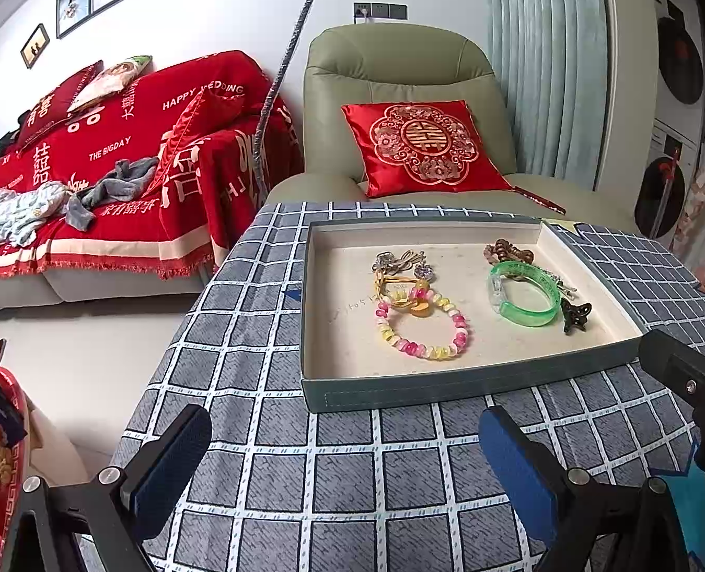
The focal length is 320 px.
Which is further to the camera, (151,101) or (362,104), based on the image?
(151,101)

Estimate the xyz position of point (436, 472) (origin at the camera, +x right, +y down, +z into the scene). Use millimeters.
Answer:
(49, 105, 157)

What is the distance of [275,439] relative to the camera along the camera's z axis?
17.9 cm

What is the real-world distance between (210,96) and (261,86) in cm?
52.3

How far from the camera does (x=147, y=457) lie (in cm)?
6.5

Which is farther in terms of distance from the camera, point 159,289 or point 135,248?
point 159,289

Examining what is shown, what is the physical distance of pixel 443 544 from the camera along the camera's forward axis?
0.12m

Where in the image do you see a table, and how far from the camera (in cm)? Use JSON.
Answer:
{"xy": [341, 480], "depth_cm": 15.6}

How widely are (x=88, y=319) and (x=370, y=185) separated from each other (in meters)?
1.34

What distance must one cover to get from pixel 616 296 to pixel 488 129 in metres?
0.97

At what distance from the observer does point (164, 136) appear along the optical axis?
117.0cm

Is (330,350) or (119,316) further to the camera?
(119,316)

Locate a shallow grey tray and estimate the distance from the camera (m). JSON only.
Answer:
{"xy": [472, 383], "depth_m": 0.185}

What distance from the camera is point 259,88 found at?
1.21 metres

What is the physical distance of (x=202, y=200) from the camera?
77.1 centimetres

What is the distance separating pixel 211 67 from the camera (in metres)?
1.11

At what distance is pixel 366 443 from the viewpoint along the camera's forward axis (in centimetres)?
17.6

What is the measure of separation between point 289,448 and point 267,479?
25mm

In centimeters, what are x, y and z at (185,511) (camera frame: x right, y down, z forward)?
(-9.8, 12.9, 13.5)
